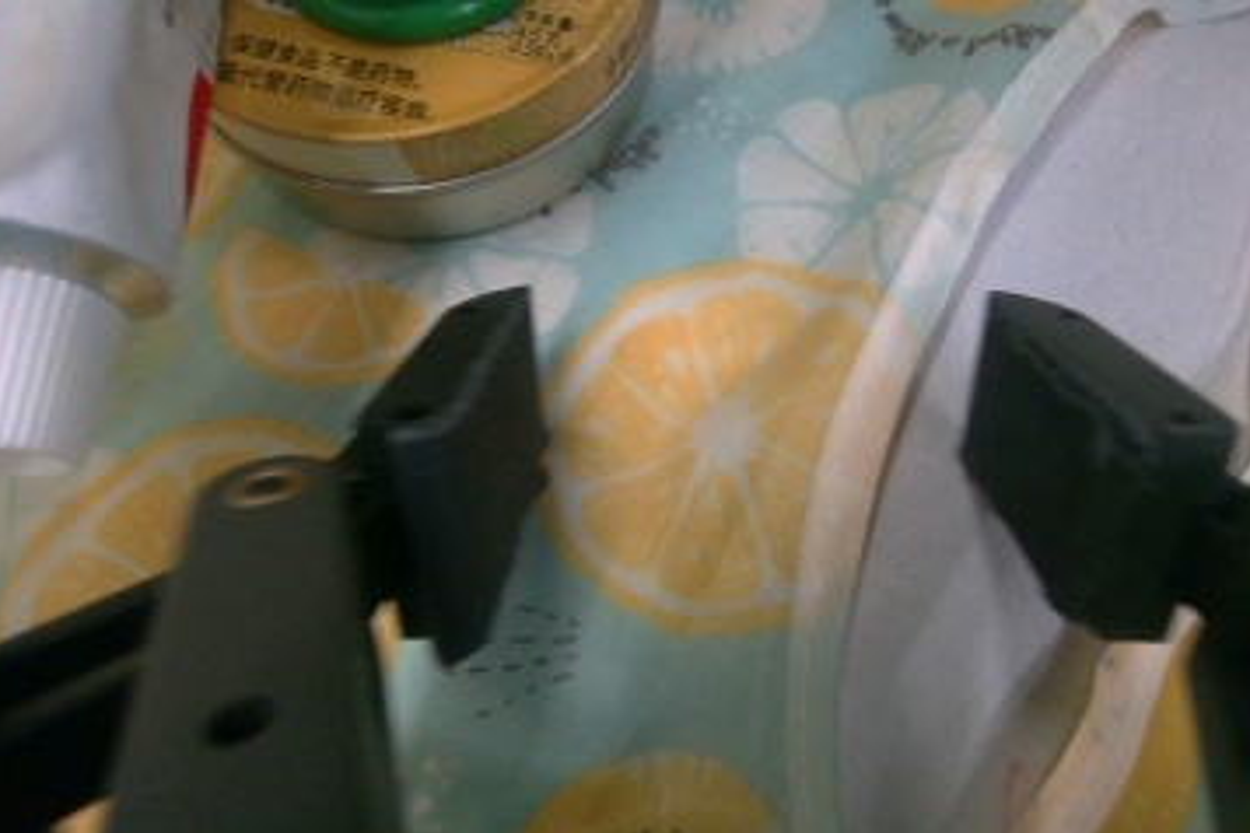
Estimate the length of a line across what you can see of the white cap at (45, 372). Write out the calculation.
Real span ≈ 1.8 cm
Opposite edges: (45, 274), (45, 474)
Span in pixels = 474 - 274 = 200 px
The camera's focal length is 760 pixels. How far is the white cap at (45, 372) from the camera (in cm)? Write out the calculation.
Depth = focal length * real span / span in pixels = 760 * 1.8 / 200 = 6.8 cm
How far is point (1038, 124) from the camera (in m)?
0.115
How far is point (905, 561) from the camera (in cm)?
9.9
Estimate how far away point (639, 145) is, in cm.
11.8
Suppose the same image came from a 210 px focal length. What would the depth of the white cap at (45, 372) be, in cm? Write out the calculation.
Depth = focal length * real span / span in pixels = 210 * 1.8 / 200 = 1.9 cm
